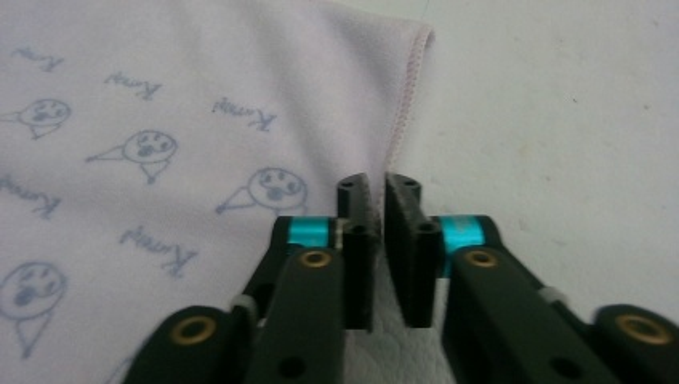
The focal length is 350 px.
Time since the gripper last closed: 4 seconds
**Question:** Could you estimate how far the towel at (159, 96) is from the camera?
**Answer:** 14.8 cm

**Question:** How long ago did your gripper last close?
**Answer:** My gripper last closed 4 seconds ago.

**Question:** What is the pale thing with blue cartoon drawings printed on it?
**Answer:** It is a piece of cloth.

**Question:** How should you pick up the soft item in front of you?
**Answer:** Pinch it gently by its stitched edge and lift slowly so it doesn't slip or snag.

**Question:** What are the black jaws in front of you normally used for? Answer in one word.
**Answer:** Gripping

